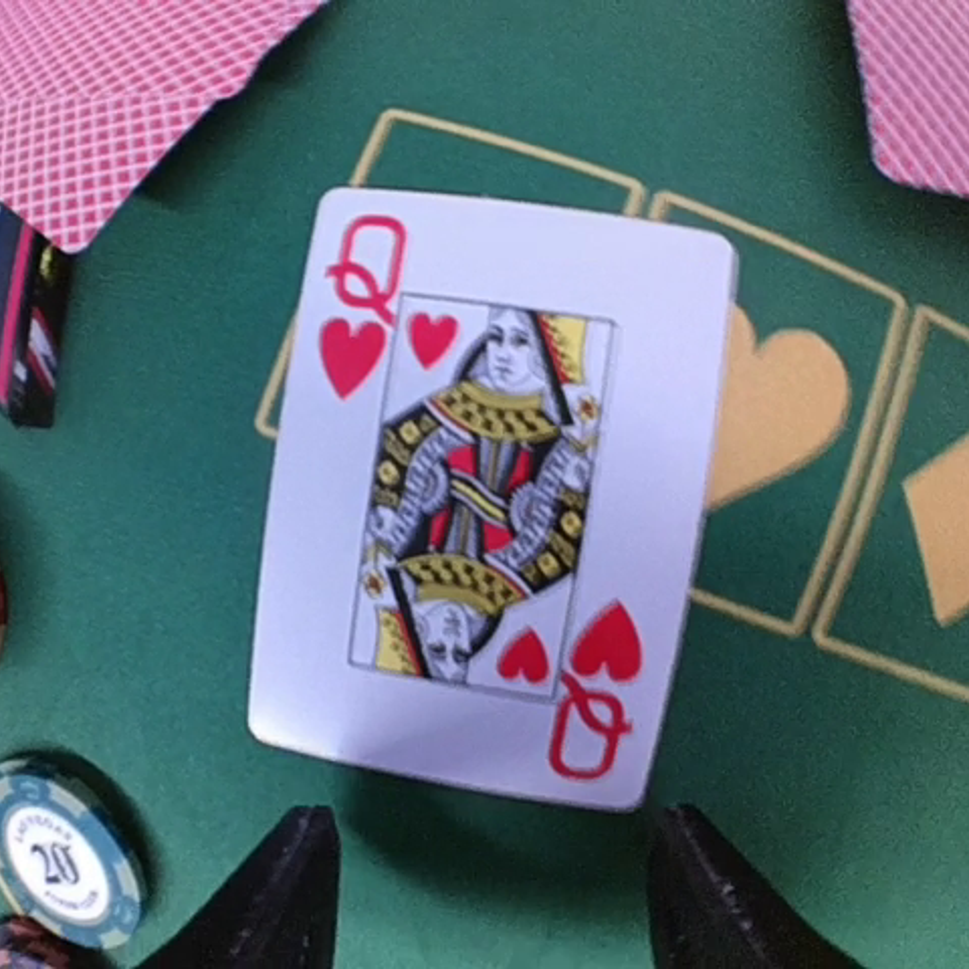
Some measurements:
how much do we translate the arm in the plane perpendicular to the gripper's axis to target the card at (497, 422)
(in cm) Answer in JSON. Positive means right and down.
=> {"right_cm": 0.0, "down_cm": -5.5}
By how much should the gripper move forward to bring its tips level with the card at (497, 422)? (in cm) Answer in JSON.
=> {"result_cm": 2.9}
